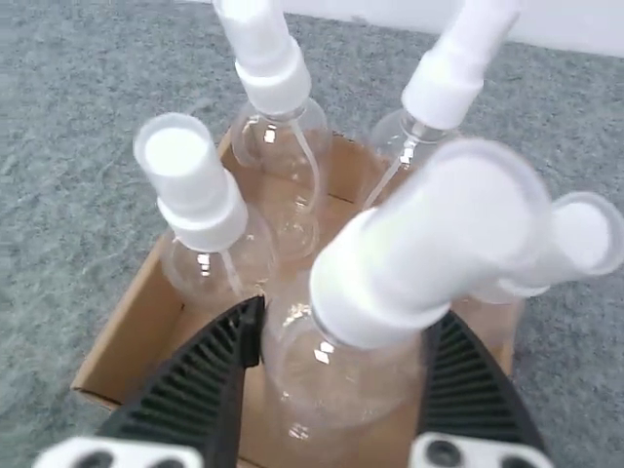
[INFO] the tilted bottle at column 322, row 362 camera range (centimetres): 10.8
[INFO] nearer to lens (the spot at column 146, row 436 / the spot at column 53, row 100): spot at column 146, row 436
[INFO] Euclidean the tilted bottle at column 322, row 362–the spot at column 104, row 136 (centimetres): 29.5
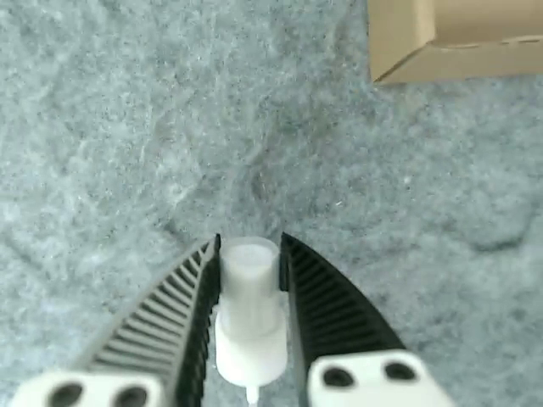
[INFO] the spot at column 318, row 211 camera range (centimetres): 16.4
[INFO] nearer to lens (the spot at column 142, row 374 / the spot at column 187, row 76): spot at column 142, row 374
[INFO] Euclidean the spot at column 324, row 52–the spot at column 187, row 76 (centimetres): 5.8
